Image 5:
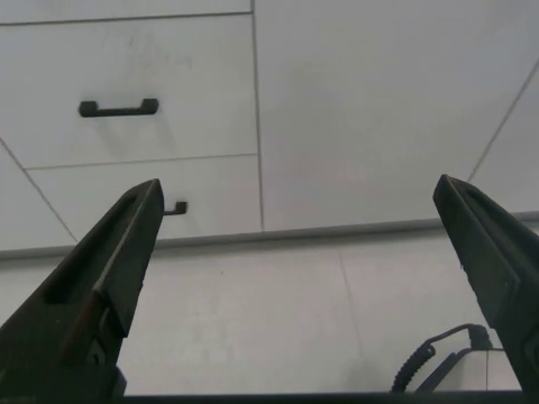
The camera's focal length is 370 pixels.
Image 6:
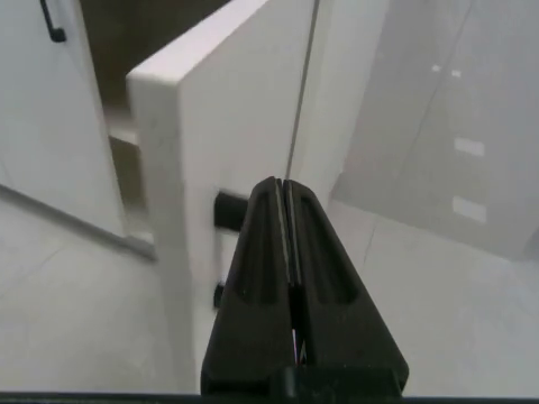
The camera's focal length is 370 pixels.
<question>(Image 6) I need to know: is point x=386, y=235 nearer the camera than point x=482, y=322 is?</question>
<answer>No</answer>
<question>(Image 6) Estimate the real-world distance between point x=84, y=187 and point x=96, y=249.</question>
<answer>304 millimetres</answer>
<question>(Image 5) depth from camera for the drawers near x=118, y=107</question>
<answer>504 millimetres</answer>
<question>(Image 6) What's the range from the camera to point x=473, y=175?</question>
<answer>1053 millimetres</answer>
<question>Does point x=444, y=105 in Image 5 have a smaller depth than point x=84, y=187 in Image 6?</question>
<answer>Yes</answer>
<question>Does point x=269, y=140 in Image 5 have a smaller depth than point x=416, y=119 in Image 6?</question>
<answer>Yes</answer>
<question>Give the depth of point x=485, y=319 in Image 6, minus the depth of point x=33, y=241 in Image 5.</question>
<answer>294 millimetres</answer>
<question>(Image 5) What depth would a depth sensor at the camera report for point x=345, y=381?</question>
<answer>680 millimetres</answer>
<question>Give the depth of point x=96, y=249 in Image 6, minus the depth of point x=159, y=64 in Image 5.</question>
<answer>585 millimetres</answer>
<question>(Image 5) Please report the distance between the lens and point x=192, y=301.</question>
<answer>771 millimetres</answer>
